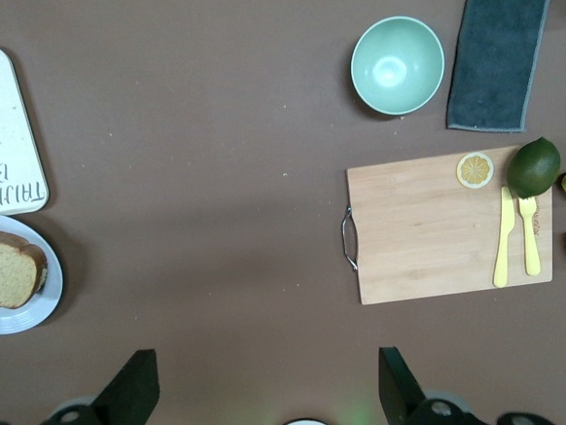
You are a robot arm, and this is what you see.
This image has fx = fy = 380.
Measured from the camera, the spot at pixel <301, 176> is 24.5 inches away.
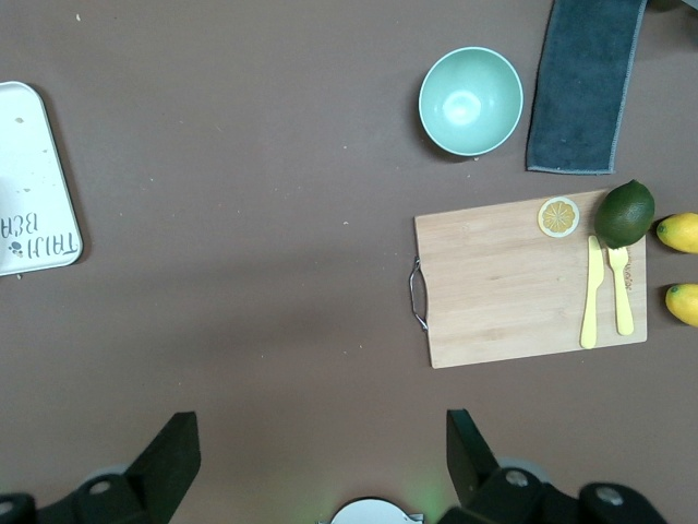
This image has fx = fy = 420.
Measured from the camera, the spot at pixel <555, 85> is 22.8 inches away.
